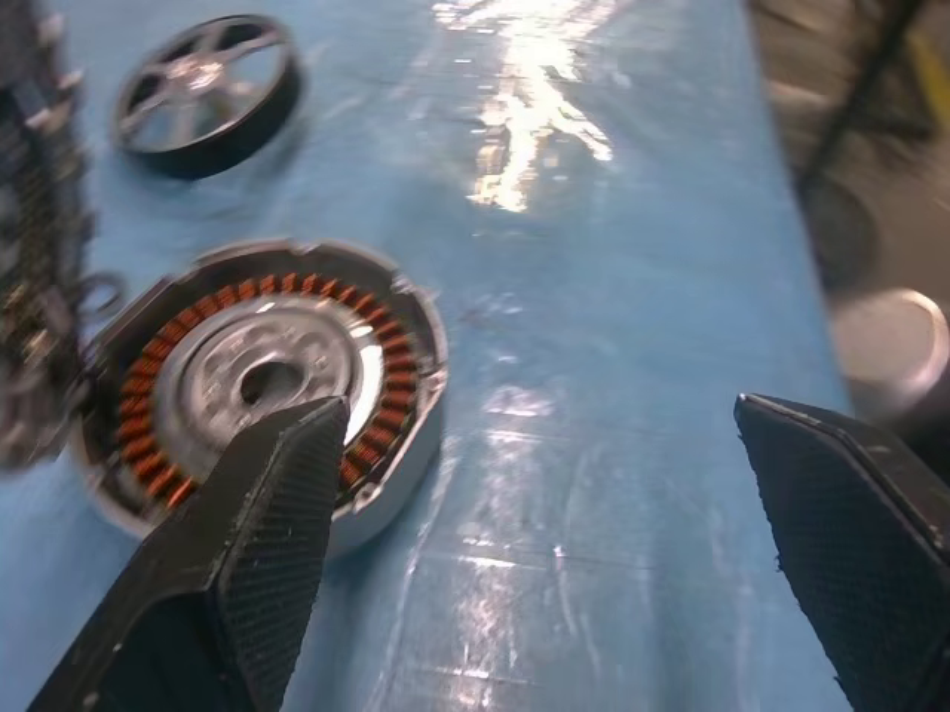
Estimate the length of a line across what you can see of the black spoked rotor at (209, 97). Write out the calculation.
Physical span ≈ 8.1 cm
Opposite edges: (132, 156), (289, 38)
Span in the image = √((289 - 132)² + (156 - 38)²) = 196 px
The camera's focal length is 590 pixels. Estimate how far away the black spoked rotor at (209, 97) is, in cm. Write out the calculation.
Depth = focal length × physical span / span in the image = 590 × 8.1 / 196 = 24.4 cm
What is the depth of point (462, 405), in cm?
18.5
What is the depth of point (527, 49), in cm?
31.2
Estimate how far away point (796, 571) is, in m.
0.083
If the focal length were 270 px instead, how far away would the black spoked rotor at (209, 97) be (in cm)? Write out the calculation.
Depth = focal length × physical span / span in the image = 270 × 8.1 / 196 = 11.2 cm
